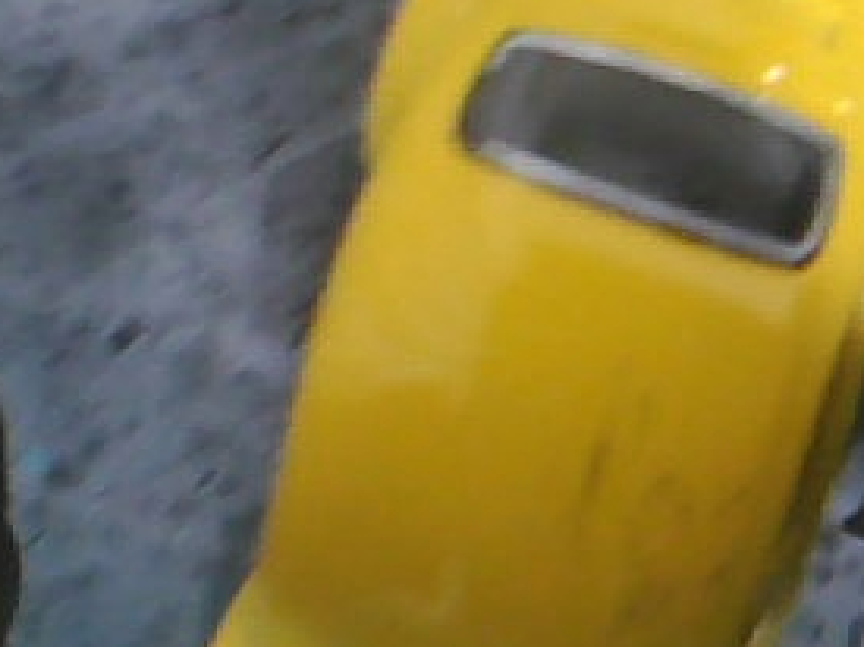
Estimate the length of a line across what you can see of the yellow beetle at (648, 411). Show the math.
Physical size ≈ 3.5 cm
Endpoints: (320, 311), (834, 468)
Size in pixels = √((834 - 320)² + (468 - 311)²) = 537 px
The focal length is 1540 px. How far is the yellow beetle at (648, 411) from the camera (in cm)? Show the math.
Distance from the camera = focal length · physical size / size in pixels = 1540 · 3.5 / 537 = 10.0 cm
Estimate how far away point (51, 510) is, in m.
0.155
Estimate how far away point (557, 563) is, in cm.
10.0
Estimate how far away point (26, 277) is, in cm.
15.2
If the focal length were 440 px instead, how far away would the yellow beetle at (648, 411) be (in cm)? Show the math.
Distance from the camera = focal length · physical size / size in pixels = 440 · 3.5 / 537 = 2.9 cm
